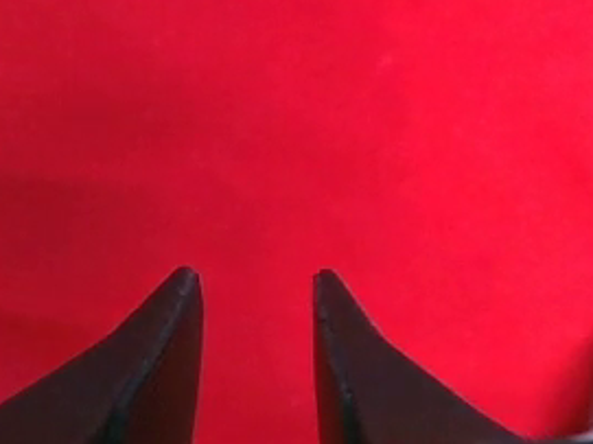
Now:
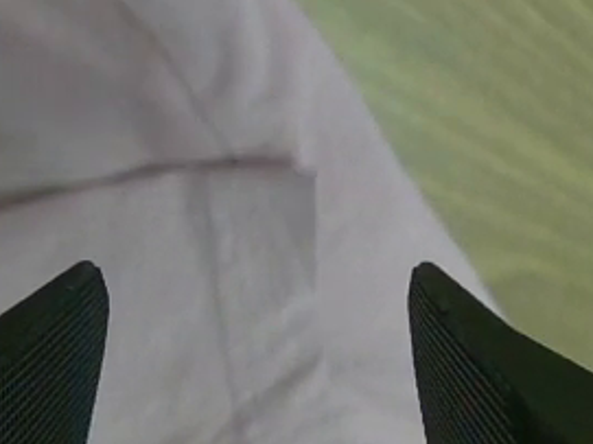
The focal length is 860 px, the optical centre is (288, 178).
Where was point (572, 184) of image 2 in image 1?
out of view
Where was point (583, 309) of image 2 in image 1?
out of view
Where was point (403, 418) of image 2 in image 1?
out of view
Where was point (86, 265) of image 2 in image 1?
on the gripper
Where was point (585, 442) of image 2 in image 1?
on the gripper
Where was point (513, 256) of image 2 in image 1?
out of view
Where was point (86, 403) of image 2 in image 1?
on the gripper
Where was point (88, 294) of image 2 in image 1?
on the gripper
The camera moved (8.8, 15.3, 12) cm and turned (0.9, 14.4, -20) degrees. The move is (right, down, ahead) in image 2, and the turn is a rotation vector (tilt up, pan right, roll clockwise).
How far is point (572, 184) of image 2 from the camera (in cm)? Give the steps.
Match in image 1: out of view, so can't triangulate
Depth: about 26.5 cm
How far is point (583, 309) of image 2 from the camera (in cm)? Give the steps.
Match in image 1: out of view, so can't triangulate
Depth: about 28.6 cm
